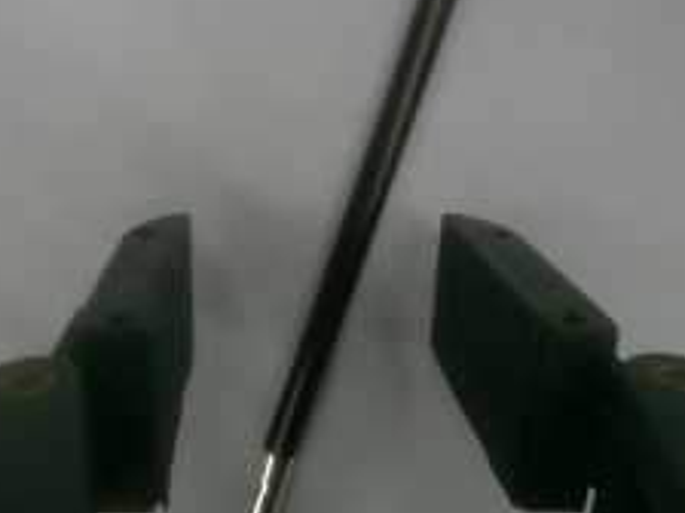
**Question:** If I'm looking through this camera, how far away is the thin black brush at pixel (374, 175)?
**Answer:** It's about 0.113 m away.

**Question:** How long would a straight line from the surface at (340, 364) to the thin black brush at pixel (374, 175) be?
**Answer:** Around 0.034 m, point to point.

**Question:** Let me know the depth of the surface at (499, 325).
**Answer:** About 0.081 m.

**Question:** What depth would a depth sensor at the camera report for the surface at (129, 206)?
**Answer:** Its depth is about 0.111 m.

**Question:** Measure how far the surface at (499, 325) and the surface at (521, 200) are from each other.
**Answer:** Straight line: 0.042 m.

